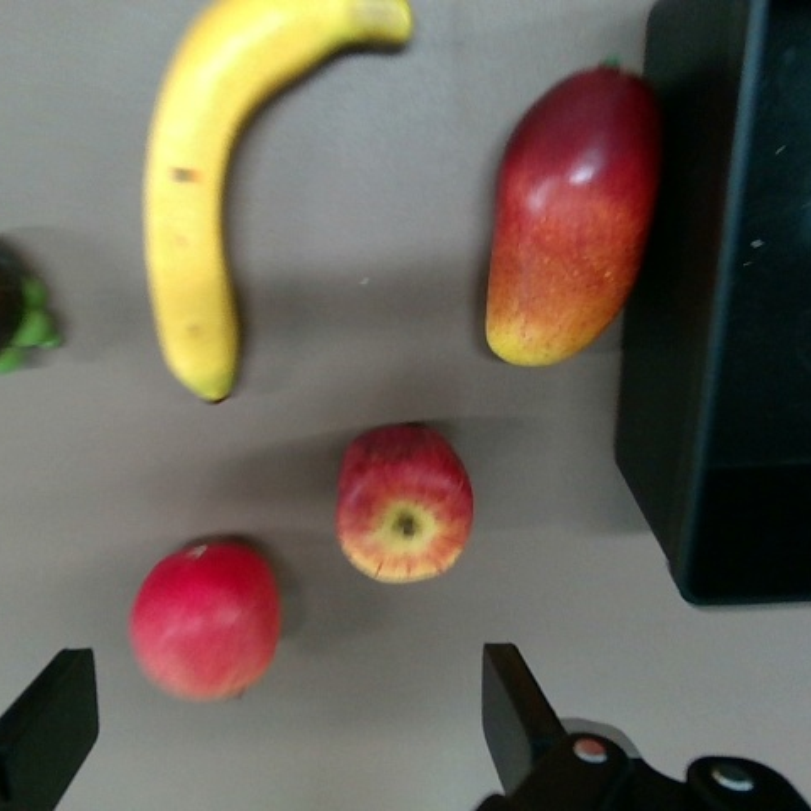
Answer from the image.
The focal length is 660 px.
* **sideways move to the apple at (402, 485):** Right: 4.0 cm
* **sideways move to the banana:** Left: 2.4 cm
* **the banana distance along gripper axis:** 10.5 cm
* **gripper line to the apple at (402, 485), vertical (wrist cam):** Up: 1.9 cm
* **approach-axis distance from the gripper tips to the apple at (402, 485):** 12.9 cm
* **Fingers up or down in cam image for the banana:** Up
